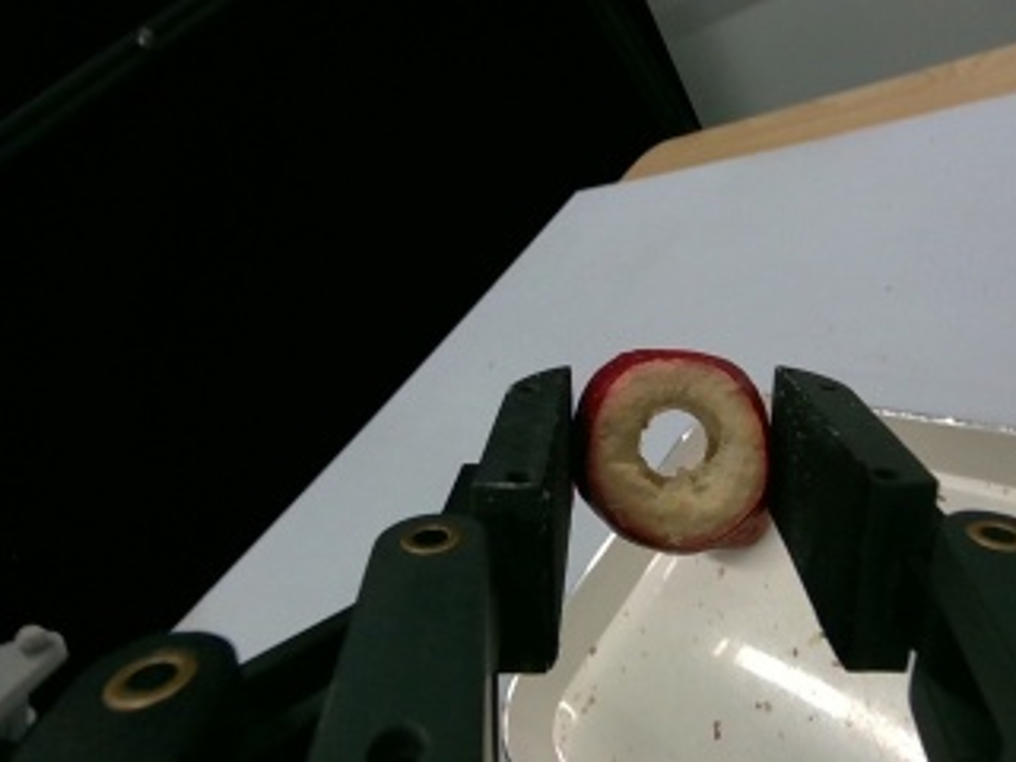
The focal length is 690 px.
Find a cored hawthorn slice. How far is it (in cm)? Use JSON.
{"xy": [687, 512], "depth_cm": 8.1}
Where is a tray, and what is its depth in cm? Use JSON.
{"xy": [696, 674], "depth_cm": 20.7}
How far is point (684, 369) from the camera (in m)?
0.082
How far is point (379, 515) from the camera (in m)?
0.409
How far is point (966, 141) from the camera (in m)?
0.325
